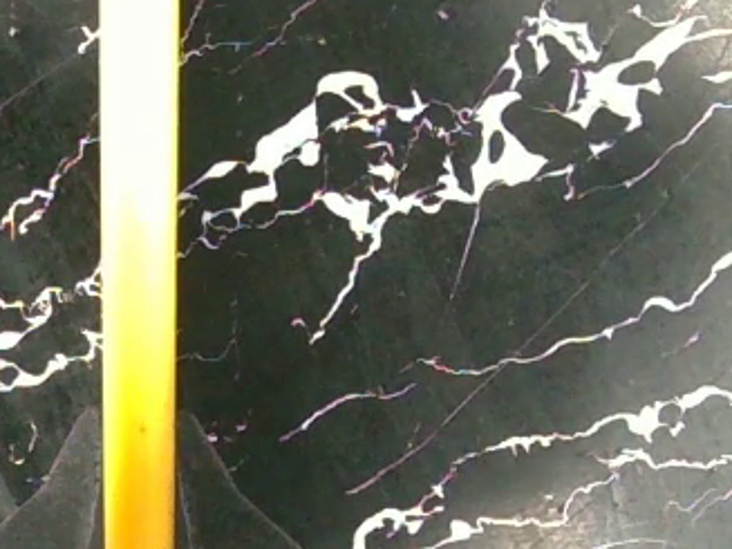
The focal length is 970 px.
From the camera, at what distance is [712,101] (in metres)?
0.293

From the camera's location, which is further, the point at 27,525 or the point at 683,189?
the point at 683,189

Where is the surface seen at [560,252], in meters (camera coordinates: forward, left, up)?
(0.311, -0.056, 0.006)

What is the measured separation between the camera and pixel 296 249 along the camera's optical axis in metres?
0.335

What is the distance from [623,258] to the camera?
307mm

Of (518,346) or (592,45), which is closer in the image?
(592,45)

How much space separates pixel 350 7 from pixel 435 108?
0.042 metres

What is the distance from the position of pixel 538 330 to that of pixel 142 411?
24.1 cm

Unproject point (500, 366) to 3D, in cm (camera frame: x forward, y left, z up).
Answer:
(32.2, -4.0, -2.9)

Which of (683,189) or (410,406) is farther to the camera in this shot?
(410,406)

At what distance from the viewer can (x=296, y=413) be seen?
0.345 m

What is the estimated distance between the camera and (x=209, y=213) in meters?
0.341

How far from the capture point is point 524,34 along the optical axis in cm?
30.3

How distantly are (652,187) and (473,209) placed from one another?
0.165ft

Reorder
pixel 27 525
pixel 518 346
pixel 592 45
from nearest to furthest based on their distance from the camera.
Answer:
1. pixel 27 525
2. pixel 592 45
3. pixel 518 346

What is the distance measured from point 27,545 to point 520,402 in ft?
0.819

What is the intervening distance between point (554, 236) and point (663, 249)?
0.030 metres

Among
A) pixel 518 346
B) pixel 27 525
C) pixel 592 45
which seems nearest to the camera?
pixel 27 525

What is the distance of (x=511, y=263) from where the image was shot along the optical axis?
1.036ft

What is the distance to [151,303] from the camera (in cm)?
8.6

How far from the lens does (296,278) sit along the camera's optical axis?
336 mm

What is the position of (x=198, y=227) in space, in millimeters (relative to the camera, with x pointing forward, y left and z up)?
(343, 60, 17)

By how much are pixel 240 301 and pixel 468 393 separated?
84 millimetres
